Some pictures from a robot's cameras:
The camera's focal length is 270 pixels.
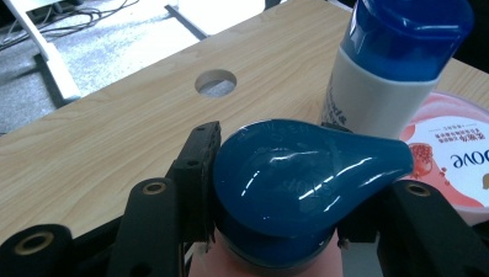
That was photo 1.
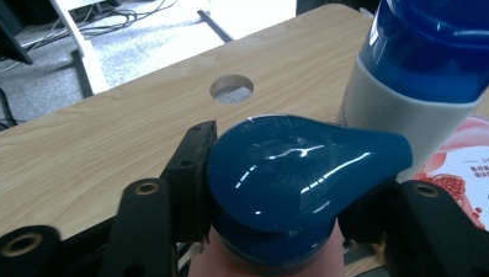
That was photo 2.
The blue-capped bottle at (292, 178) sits 6.9cm from the camera.
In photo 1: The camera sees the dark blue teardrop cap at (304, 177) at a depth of 7.0cm.
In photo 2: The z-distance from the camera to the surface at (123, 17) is 167.7cm.
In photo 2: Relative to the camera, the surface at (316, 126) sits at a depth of 7.8cm.
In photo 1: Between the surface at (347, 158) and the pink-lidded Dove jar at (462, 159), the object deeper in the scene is the pink-lidded Dove jar at (462, 159).
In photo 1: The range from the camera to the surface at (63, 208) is 22.9cm.
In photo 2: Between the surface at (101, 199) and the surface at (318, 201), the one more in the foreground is the surface at (318, 201).
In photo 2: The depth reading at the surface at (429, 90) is 7.4cm.
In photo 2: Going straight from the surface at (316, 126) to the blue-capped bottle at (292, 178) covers 1.9cm.
